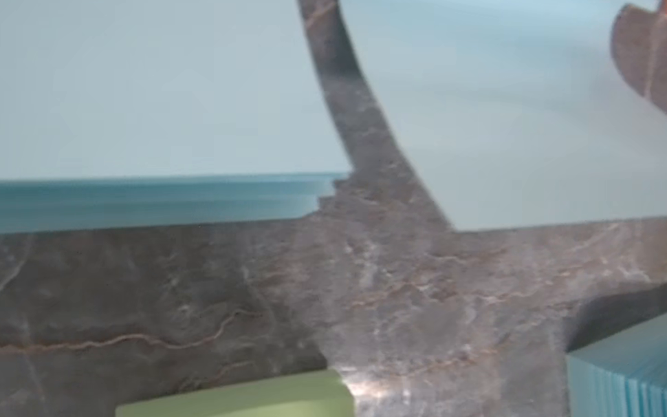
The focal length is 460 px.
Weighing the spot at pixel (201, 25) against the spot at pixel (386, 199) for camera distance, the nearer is the spot at pixel (201, 25).
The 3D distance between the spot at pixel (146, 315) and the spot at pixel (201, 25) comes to 2 in.
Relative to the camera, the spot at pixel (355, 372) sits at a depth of 5 in.
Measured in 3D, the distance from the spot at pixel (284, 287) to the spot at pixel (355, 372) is 1 in.
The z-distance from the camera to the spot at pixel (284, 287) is 4 in.
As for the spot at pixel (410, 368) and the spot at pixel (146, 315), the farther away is the spot at pixel (410, 368).
